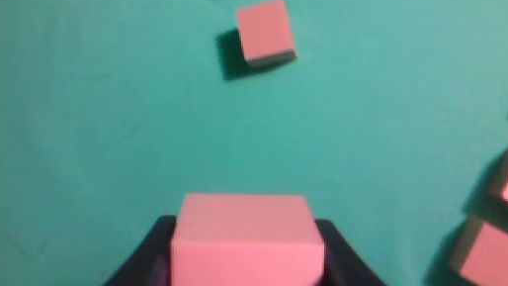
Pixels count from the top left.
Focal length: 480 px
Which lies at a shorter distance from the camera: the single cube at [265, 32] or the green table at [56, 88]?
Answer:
the single cube
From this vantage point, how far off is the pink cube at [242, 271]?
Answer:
0.097m
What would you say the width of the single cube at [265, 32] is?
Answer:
0.030m
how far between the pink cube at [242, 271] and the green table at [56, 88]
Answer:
0.275m
